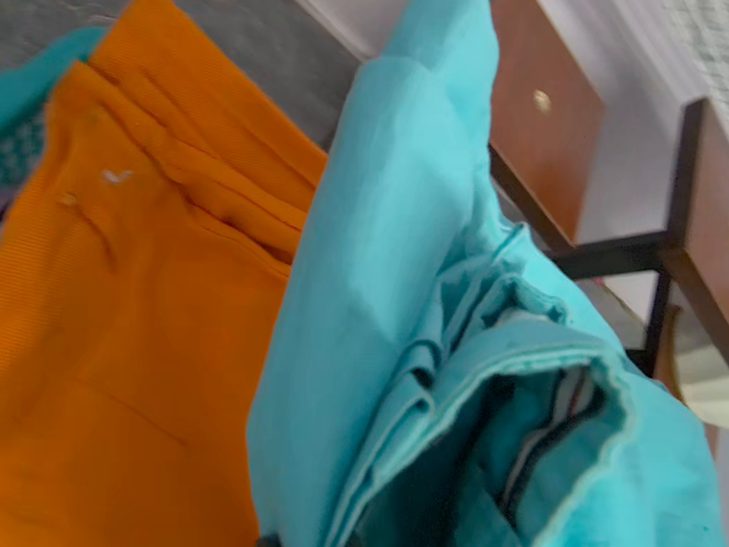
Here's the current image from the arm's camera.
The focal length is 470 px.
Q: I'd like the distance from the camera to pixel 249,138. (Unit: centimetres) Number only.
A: 24.6
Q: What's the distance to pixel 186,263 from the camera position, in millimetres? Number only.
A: 238
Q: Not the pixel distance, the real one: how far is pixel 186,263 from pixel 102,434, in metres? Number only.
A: 0.089
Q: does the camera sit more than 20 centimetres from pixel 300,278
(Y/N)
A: N
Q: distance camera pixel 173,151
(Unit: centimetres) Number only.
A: 23.1
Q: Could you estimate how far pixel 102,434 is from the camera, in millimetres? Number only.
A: 191
